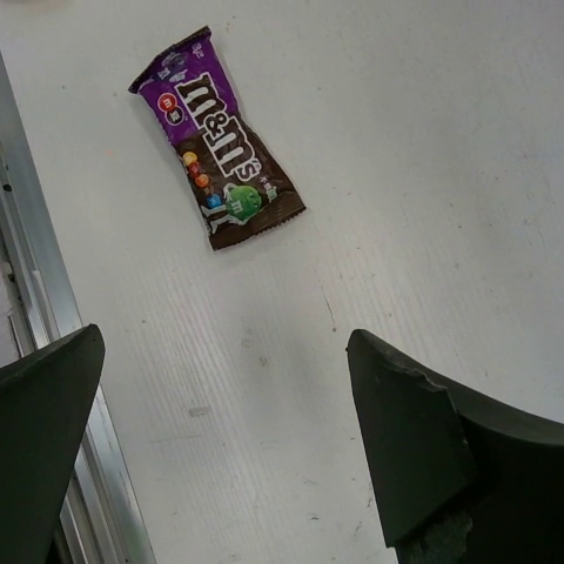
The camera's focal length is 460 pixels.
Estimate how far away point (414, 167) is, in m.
0.28
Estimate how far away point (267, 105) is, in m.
0.29
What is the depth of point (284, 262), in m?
0.29
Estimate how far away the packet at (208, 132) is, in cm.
28.4
